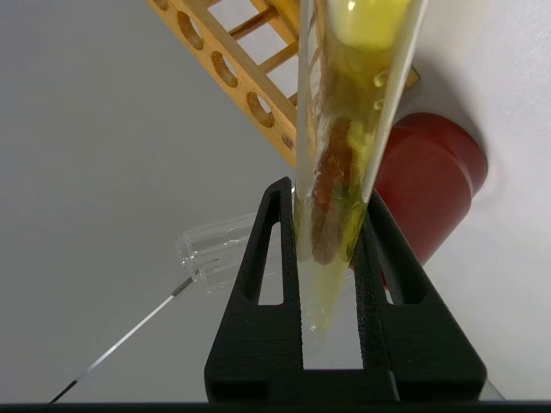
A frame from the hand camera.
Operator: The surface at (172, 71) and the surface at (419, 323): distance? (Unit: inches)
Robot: 16 in
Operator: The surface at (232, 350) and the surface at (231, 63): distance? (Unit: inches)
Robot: 6 in
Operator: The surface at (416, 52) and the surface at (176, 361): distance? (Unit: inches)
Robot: 14 in
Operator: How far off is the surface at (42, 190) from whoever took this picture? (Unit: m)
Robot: 0.37 m
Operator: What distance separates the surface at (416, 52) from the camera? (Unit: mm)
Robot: 208 mm
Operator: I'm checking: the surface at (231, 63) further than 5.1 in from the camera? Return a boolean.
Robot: true
